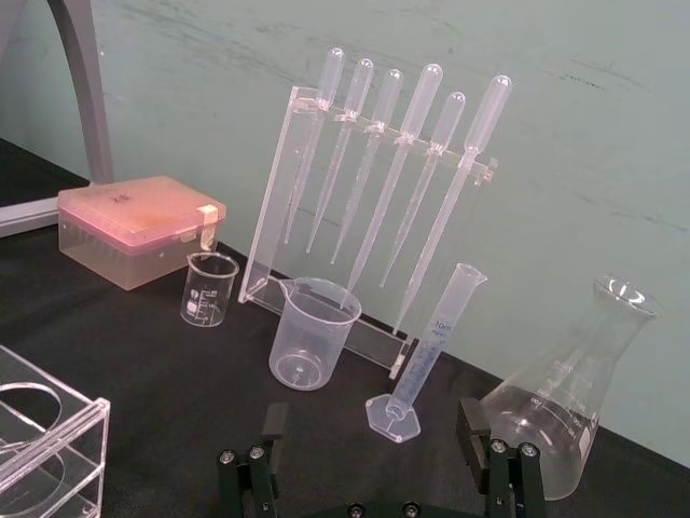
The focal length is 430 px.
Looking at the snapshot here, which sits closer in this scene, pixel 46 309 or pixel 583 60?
pixel 46 309

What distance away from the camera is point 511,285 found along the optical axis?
24.87 inches

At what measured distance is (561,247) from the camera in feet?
1.941

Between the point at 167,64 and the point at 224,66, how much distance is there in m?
0.112

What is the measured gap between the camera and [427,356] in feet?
0.913

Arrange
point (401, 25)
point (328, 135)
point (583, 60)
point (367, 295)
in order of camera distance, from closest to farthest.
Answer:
point (583, 60) < point (401, 25) < point (328, 135) < point (367, 295)

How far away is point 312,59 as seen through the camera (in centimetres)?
62.1

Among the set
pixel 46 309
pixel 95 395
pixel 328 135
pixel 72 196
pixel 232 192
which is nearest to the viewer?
pixel 95 395

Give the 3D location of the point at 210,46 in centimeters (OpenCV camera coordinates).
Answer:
(-21.9, -34.7, 66.7)

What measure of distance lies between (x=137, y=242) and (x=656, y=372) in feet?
2.253

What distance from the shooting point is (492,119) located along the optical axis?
291 mm

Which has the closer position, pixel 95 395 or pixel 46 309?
pixel 95 395

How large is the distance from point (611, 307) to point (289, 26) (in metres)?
0.577

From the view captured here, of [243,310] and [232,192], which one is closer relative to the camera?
[243,310]

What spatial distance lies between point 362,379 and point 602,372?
0.170 m

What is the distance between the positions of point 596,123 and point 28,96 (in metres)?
1.012

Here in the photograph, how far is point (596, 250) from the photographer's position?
0.577 m

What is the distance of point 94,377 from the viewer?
0.265m

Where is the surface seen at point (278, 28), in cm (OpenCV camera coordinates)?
(-10.4, -35.0, 62.2)

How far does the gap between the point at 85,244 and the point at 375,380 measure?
262mm

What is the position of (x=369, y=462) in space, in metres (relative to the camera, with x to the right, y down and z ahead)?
(0.013, 0.128, 0.276)

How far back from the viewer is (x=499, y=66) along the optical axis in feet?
1.789

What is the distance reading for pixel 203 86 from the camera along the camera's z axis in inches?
27.27
